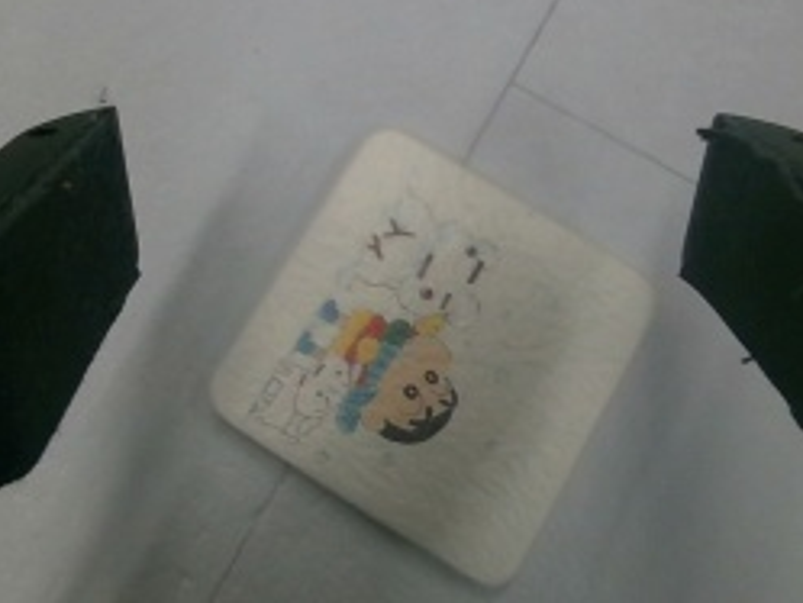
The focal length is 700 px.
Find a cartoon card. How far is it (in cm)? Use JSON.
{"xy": [417, 372], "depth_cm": 11.4}
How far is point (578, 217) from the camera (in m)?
0.125
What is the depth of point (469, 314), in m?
0.116
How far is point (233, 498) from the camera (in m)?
0.115
